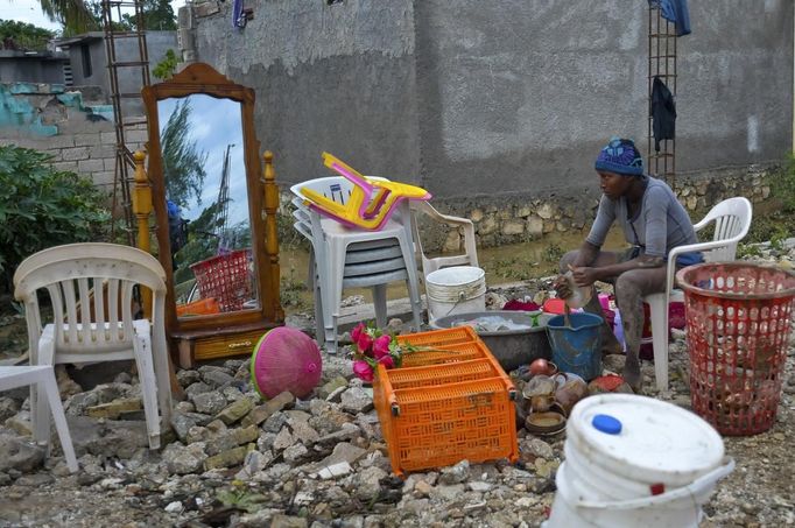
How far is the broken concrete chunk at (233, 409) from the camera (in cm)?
422.3
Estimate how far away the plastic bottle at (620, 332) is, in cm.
495.3
